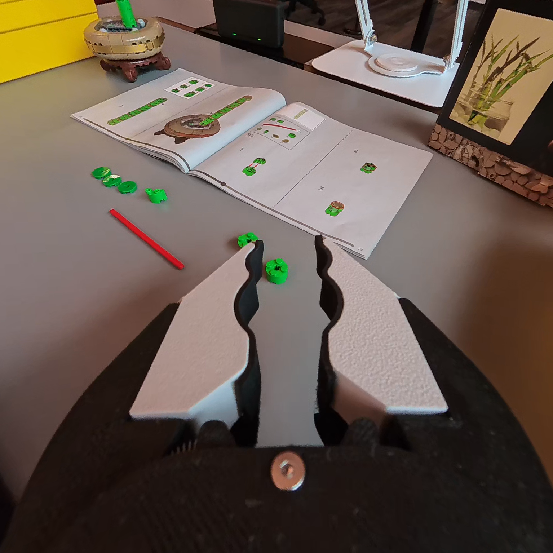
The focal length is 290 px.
What's the difference between how far pixel (22, 485) is and how far pixel (403, 499) is from the camera? About 10.5 cm.
What's the length of the vector from pixel (243, 537) to pixel (535, 91)? About 33.3 cm.
Report the depth value at pixel (535, 91). About 21.7 cm.
is pixel (355, 391) closer than 11 cm to the camera
(Y/N) Y.
Give an estimate of the distance between pixel (43, 362) and pixel (228, 165). About 21.4 cm.
Camera distance of pixel (228, 165)? About 29.1 cm.
How far off is pixel (43, 362) from whoever took this picture? About 18.7 cm.
How long would a straight line from pixel (403, 499) to pixel (355, 391) be? About 2.3 cm.
